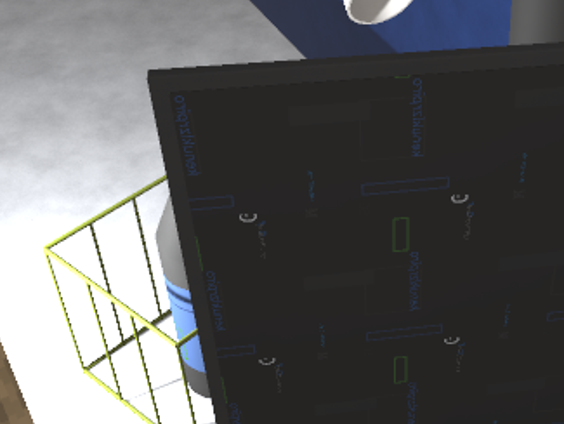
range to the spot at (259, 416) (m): 0.65
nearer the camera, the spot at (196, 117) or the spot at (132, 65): spot at (196, 117)
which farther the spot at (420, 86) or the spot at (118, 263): spot at (118, 263)
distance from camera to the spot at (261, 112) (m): 0.50
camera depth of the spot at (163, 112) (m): 0.50
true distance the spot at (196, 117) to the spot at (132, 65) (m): 1.00
